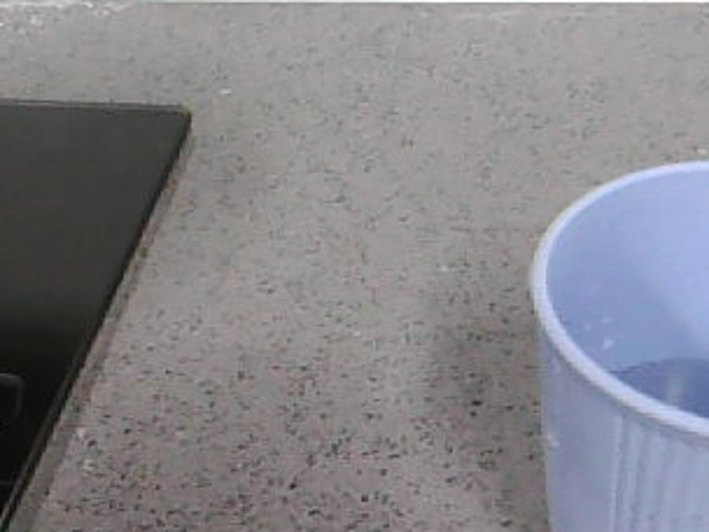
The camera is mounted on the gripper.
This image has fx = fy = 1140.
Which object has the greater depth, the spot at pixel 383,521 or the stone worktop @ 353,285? the stone worktop @ 353,285
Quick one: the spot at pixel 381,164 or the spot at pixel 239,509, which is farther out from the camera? the spot at pixel 381,164
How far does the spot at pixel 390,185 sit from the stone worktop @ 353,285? 5.8 cm
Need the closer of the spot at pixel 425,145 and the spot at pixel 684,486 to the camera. the spot at pixel 684,486
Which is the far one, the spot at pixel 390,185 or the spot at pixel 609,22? the spot at pixel 609,22
